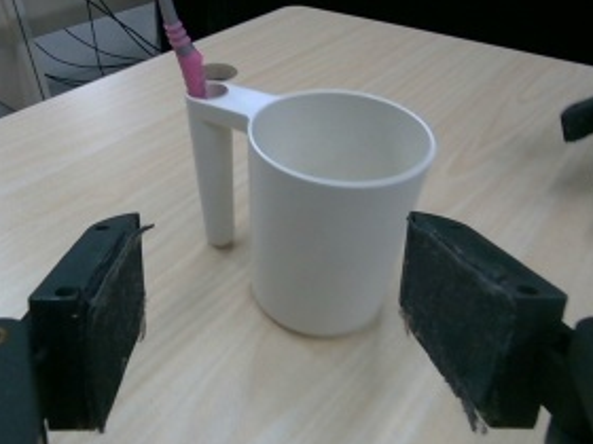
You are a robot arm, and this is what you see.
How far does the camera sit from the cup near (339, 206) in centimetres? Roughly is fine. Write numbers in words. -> seventeen centimetres
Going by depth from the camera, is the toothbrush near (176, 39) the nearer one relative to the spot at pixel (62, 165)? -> yes
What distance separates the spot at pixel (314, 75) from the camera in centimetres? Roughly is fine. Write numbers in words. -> forty-seven centimetres
